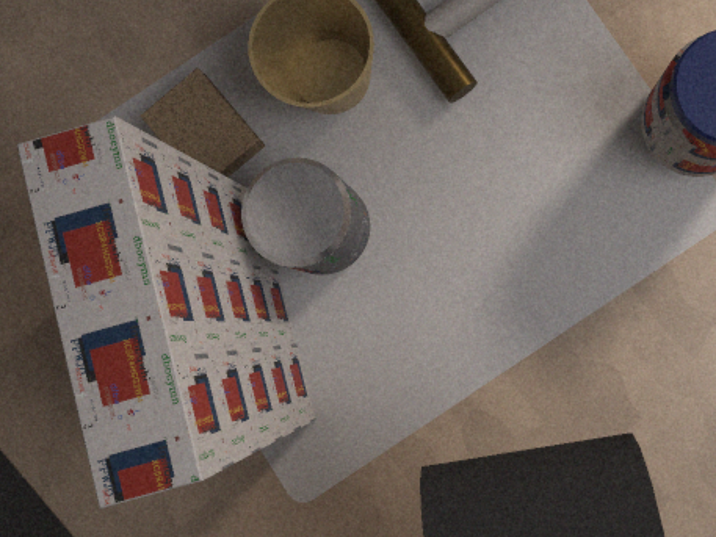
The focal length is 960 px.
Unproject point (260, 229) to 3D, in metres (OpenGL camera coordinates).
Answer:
(-0.064, 0.026, -0.646)

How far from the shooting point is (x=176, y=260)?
51.0cm

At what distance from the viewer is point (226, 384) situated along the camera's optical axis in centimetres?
53.9

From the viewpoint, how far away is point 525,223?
2.398 feet

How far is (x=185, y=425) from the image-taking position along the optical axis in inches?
18.21

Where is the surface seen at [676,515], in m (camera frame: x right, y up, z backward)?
(0.235, -0.184, -0.703)

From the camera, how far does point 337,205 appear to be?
0.640m

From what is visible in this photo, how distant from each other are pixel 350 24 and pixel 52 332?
33.4cm

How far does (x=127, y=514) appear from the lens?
29.98 inches

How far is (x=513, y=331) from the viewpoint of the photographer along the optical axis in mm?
728

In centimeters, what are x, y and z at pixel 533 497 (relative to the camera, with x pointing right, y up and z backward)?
(8.0, -10.4, -43.7)

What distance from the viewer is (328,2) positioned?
0.695 m

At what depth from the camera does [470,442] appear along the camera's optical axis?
72.8 centimetres
